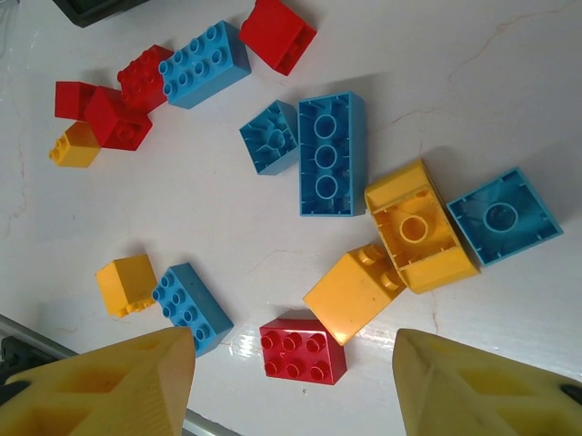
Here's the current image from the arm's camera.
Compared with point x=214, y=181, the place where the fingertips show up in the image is lower.
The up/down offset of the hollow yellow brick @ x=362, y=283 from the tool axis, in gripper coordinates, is 34 mm down.
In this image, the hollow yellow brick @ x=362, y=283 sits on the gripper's right.
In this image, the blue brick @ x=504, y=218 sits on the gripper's right.
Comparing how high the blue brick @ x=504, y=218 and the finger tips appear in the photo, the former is higher.
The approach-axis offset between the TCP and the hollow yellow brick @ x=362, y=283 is 72 mm.
